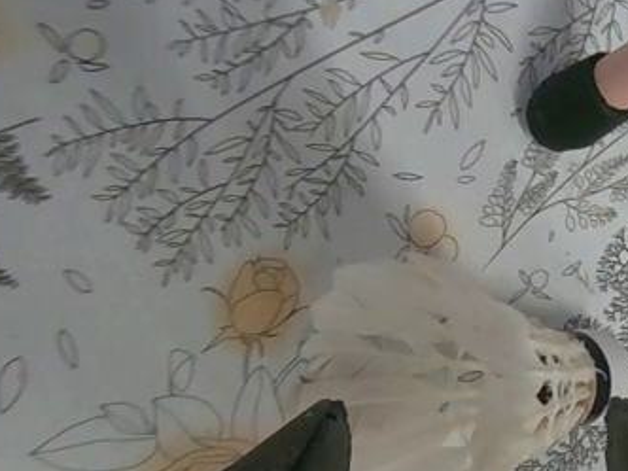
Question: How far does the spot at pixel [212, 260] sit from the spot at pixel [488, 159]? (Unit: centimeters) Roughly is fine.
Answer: 7 centimeters

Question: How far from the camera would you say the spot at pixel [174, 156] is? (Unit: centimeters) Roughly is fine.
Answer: 19 centimeters

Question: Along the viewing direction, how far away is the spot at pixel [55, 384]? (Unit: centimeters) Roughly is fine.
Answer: 19 centimeters

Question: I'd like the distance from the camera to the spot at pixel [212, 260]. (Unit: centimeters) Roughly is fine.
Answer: 20 centimeters

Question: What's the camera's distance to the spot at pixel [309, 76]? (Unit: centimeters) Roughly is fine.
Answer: 20 centimeters

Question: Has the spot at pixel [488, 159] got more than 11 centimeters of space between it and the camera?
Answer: yes

